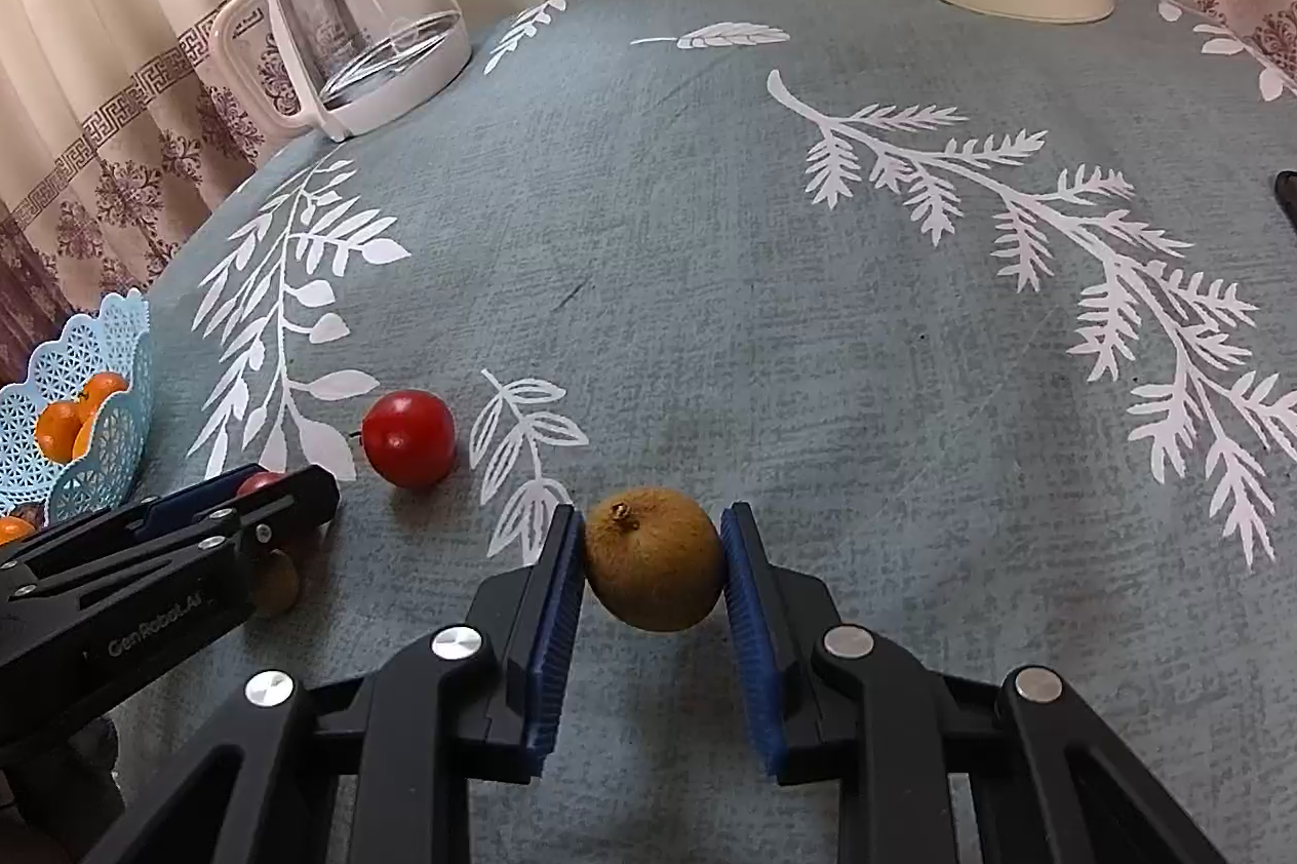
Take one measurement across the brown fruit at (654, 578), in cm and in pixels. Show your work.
Real size ≈ 2.6 cm
Edges: (654, 487), (654, 630)
Size in pixels = 630 − 487 = 143 px
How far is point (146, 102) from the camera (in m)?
0.584
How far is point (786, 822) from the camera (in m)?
0.094
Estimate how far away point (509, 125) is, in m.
0.331
